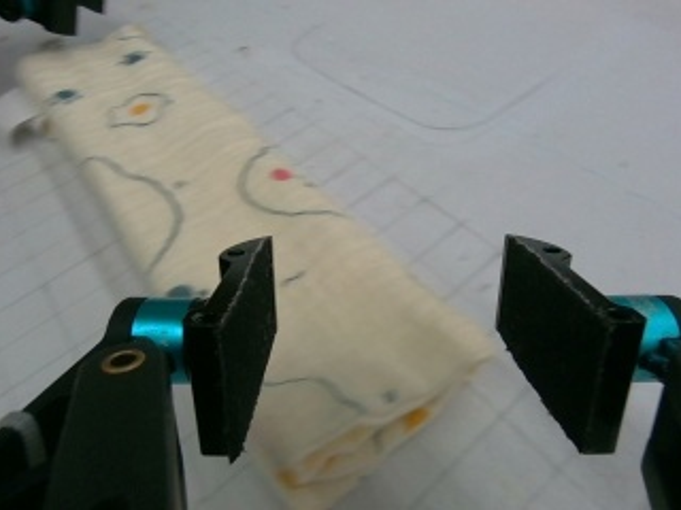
Q: quick q: the spot at (390, 126) under 0.1 metres from the cam? Return JSON.
A: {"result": false}
Q: Find the distance between the spot at (416, 347) and the camera. Use m. Return JSON.
A: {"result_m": 0.118}
Q: How much distance separates the camera from the spot at (284, 120), in m? Return JSON.
A: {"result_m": 0.240}
Q: Please tell me the depth of the spot at (94, 234) as seen from the camera. Use m. Return JSON.
A: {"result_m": 0.205}
Q: The spot at (418, 198) or the spot at (94, 30): which one is farther away from the camera? Return JSON.
A: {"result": "spot at (94, 30)"}
Q: From the camera, how far is the spot at (609, 198), in m? Return JSON.
A: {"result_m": 0.181}
